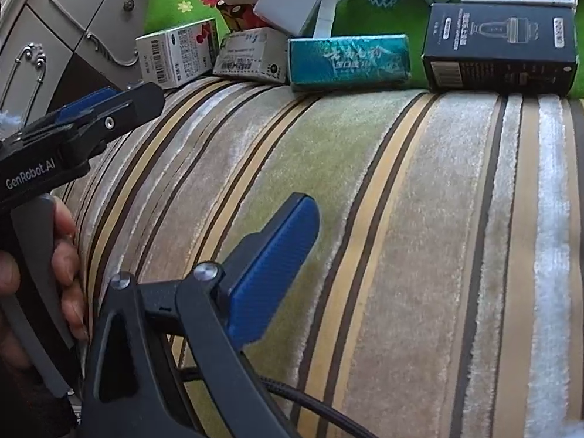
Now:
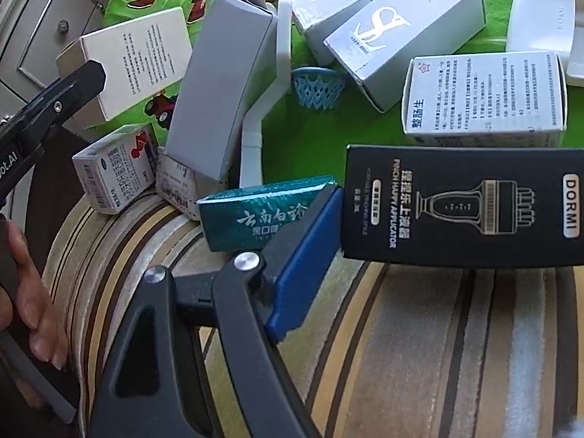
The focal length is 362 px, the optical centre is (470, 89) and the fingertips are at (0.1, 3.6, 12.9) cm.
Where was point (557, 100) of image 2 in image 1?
out of view
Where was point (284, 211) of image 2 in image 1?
[365, 50]
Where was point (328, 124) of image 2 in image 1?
[386, 18]
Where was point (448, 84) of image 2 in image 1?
out of view
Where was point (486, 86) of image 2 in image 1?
out of view
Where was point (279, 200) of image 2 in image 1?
[362, 42]
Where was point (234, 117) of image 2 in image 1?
out of view
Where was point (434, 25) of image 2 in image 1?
out of view
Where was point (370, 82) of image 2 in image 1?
out of view
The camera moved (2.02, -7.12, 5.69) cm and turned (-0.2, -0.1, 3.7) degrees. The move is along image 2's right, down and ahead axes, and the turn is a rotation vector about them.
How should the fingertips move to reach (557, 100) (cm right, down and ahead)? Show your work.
Same point in image 1: out of view, so can't triangulate
Depth: about 14.7 cm
Right of the camera = (x - centre x) * depth / focal length = (557 - 470) * 14.7 / 362 = 3.5 cm
Down from the camera = (y - centre y) * depth / focal length = (100 - 89) * 14.7 / 362 = 0.4 cm
From the fingertips = (right, down, depth) - fingertips = (3.5, 0.4, 14.7) - (0.1, 3.6, 12.9) = (3.4, -3.2, 1.8) cm
Between the fingers? no
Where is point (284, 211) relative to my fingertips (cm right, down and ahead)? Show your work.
Same point in image 1: (365, 50)
Lens distortion: too large to triangulate
Depth: about 13.7 cm
Right of the camera: about -8.2 cm
Down from the camera: about 5.3 cm
From the fingertips = (right, down, depth) - fingertips = (-8.2, 5.3, 13.7) - (0.1, 3.6, 12.9) = (-8.3, 1.7, 0.8) cm
Between the fingers? no
